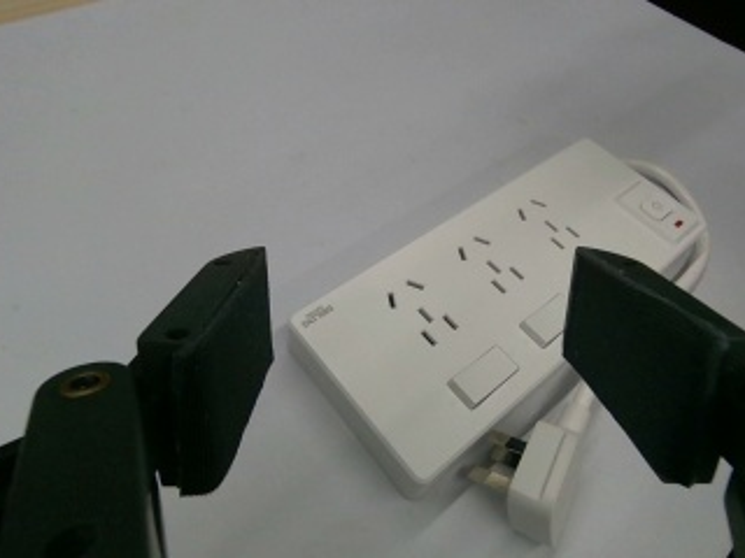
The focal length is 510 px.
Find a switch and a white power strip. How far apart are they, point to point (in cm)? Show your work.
Switch: pixel (490, 370), depth ≈ 20.8 cm
White power strip: pixel (424, 345), depth ≈ 21.2 cm
Difference across the image ≈ 2.8 cm
Depth difference = 21.2 − 20.8 = 0.4 cm
Total distance = √(difference across the image² + depth difference²) = √(2.8² + 0.4²) = 2.8 cm
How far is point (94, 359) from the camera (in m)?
0.216
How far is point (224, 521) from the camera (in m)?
0.187
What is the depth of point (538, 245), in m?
0.251
